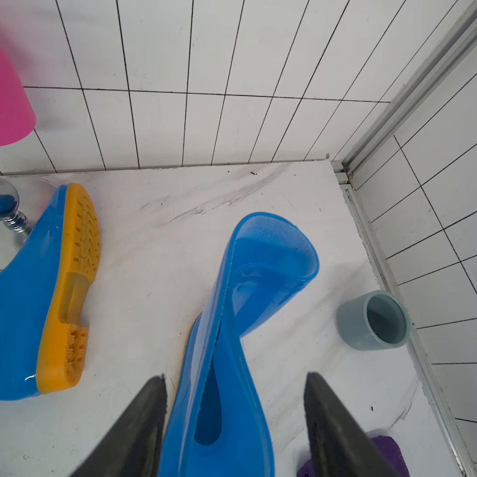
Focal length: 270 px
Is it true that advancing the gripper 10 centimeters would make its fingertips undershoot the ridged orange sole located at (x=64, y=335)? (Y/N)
Y.
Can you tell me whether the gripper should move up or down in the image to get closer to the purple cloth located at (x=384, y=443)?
Down.
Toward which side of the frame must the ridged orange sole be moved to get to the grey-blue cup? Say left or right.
Right.
